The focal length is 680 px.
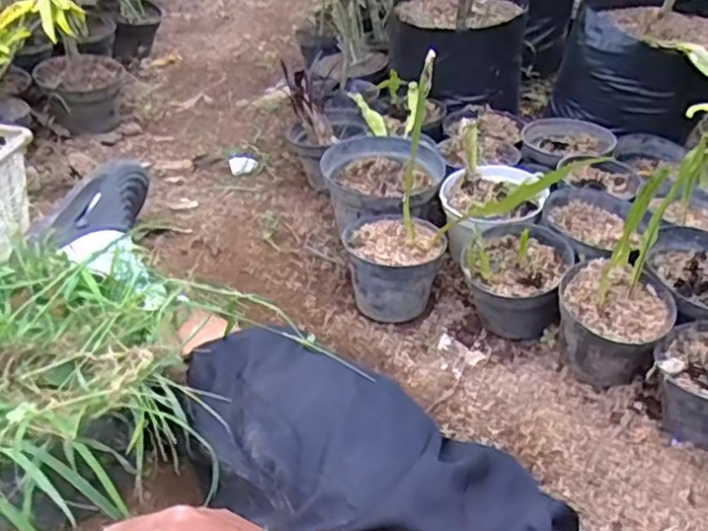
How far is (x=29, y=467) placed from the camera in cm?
50.2

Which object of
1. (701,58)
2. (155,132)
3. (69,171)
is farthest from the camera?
(155,132)

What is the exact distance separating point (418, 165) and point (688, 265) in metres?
0.418

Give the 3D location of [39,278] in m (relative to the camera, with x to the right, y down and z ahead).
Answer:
(-0.316, 0.013, 0.705)

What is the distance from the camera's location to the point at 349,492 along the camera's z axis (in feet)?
1.702

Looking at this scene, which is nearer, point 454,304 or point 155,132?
point 454,304

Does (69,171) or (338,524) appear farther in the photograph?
(69,171)

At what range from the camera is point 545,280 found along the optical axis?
2.741ft

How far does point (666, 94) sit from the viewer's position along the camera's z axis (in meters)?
1.122

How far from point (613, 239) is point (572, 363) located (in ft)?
0.685

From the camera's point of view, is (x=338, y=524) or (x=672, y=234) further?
(x=672, y=234)

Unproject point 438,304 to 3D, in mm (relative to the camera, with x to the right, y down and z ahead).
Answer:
(116, 53, 919)

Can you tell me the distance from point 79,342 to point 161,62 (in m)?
1.350

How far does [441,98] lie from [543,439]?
75.9 centimetres

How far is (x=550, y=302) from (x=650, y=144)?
0.541 m

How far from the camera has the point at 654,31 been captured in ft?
4.188

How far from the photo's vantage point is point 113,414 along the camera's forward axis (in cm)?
57.3

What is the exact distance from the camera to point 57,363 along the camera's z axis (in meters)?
0.632

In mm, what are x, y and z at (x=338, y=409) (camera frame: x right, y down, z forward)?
(-13, 124, 588)

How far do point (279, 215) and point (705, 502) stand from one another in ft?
2.515

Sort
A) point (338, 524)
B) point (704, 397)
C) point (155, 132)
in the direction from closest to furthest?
1. point (338, 524)
2. point (704, 397)
3. point (155, 132)

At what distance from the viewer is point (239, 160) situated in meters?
1.312

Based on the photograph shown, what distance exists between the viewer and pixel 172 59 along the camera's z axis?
6.116 feet
